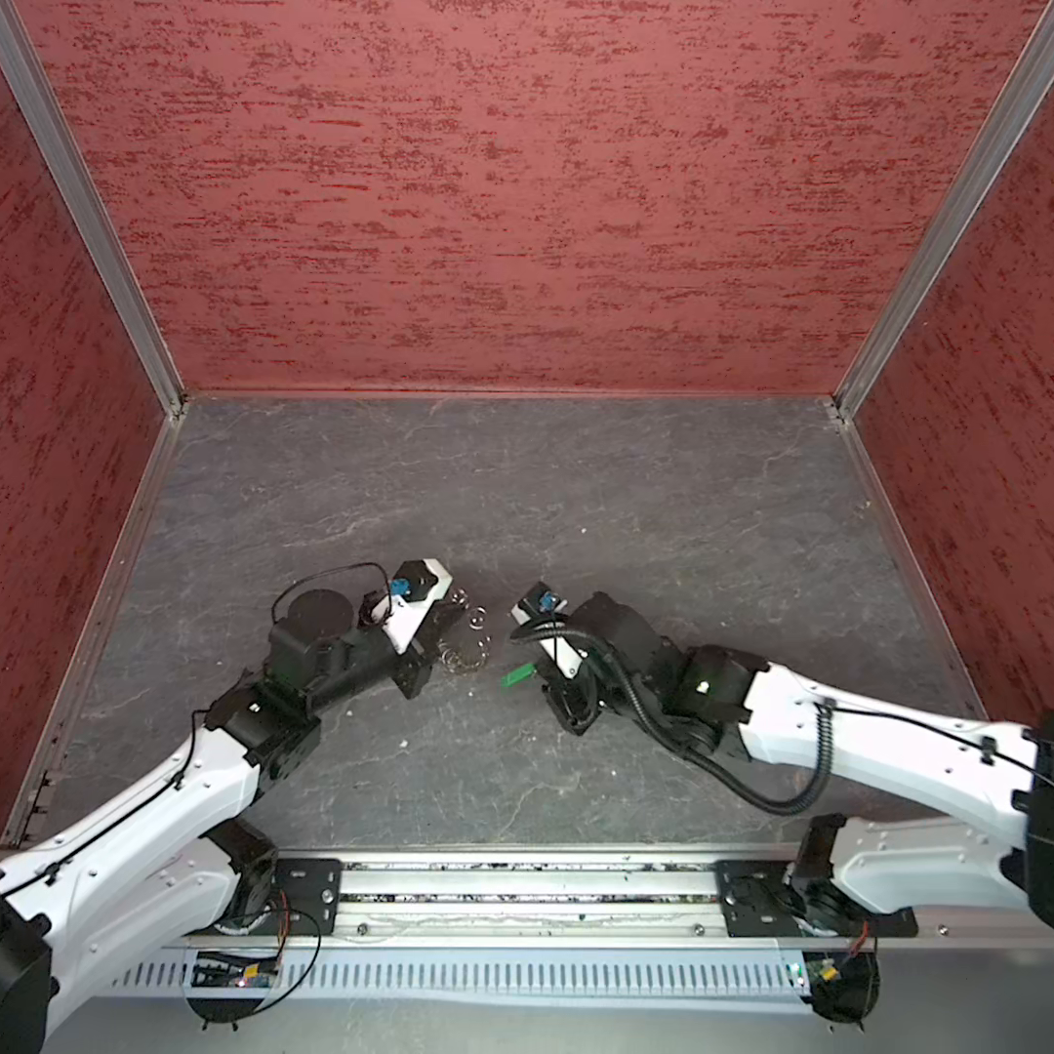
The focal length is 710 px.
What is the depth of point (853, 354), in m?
1.213
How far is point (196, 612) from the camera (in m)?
0.969
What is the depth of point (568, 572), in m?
1.024
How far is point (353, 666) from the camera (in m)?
0.670
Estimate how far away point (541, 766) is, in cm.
85.2
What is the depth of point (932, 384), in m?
1.062
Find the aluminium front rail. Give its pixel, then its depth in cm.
(687, 894), 76.6 cm
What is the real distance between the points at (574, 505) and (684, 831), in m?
0.467
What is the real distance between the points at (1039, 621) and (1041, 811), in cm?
54.0
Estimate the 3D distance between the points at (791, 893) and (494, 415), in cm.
77.9
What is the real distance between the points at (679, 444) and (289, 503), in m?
0.642
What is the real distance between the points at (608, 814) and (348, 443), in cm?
67.8
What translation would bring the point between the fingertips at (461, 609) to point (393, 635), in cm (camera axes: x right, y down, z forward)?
-6.4, 0.9, -8.2
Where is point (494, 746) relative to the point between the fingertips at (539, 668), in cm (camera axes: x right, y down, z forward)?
-5.1, 10.9, 5.0
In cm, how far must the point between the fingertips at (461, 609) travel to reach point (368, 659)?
13.7
